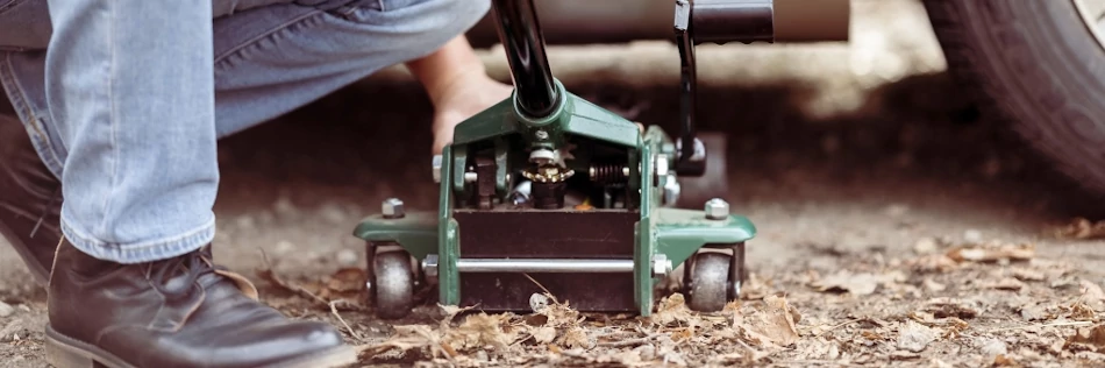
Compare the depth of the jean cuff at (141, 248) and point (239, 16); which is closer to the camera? the jean cuff at (141, 248)
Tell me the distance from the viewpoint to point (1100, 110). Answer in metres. roughly 2.110 m
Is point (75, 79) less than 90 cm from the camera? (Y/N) N
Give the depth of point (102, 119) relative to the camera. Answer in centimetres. roughly 152.6 cm
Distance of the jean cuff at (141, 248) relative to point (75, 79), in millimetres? roughly 172 mm
